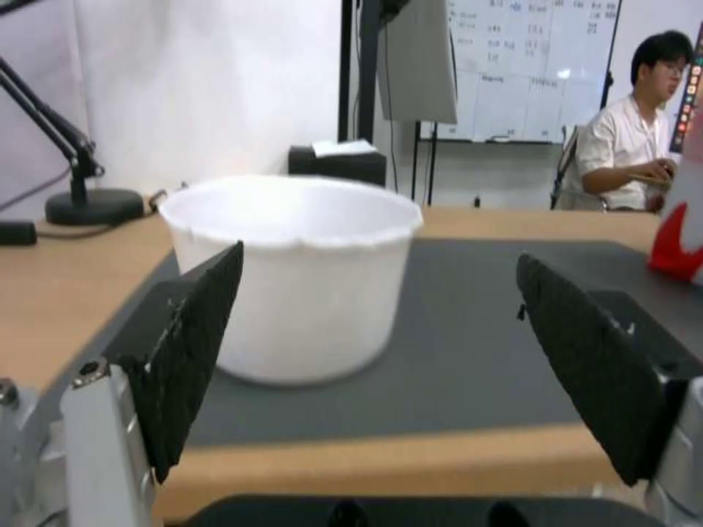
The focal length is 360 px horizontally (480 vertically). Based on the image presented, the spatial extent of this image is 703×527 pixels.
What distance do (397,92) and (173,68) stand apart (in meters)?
1.43

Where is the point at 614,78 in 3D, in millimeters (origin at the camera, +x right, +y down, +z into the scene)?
(2211, -1152, 2936)

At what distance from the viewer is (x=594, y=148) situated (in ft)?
6.39

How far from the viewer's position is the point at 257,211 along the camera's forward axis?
41.2cm

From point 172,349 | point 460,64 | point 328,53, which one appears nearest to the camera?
point 172,349

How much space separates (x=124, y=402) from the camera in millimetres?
71

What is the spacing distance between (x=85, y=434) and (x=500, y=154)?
3.45 m

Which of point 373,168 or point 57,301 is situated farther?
point 373,168

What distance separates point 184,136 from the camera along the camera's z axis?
0.78 m

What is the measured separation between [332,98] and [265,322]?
0.63 meters

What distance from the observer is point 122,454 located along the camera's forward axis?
60 mm

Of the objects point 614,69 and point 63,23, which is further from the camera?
point 614,69

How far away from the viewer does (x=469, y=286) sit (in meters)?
0.46

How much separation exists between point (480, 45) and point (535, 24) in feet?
1.50

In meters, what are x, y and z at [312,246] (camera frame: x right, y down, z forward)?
(-0.024, -0.008, 0.227)

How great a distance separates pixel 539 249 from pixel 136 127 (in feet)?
2.72

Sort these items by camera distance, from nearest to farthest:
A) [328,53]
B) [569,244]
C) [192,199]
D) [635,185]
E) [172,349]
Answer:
[172,349]
[192,199]
[569,244]
[328,53]
[635,185]

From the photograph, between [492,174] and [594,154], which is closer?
[594,154]

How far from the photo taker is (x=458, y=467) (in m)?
0.24

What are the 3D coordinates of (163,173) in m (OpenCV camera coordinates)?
(-0.414, -0.149, 0.784)

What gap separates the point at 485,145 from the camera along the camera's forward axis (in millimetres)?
3100

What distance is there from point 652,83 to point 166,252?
2438 millimetres

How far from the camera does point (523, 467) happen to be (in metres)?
0.24
